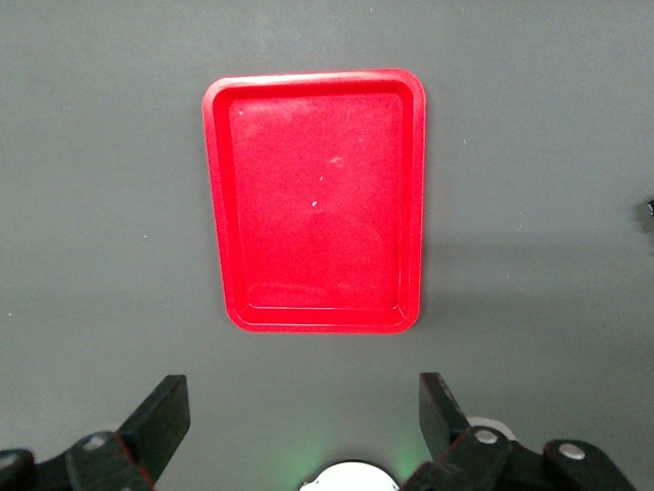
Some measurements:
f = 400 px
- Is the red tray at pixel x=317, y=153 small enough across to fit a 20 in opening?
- yep
